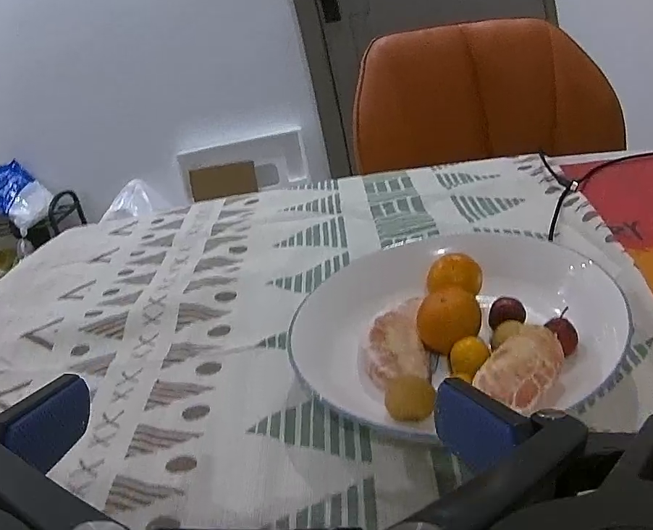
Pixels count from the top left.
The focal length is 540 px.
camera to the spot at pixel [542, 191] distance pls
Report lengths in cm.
53.3
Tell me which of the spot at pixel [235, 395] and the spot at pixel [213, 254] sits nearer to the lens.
spot at pixel [235, 395]
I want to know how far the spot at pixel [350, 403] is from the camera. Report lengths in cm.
27.9
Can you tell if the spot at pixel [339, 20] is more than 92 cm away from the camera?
yes
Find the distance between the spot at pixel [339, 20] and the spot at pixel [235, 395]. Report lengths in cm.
161.5
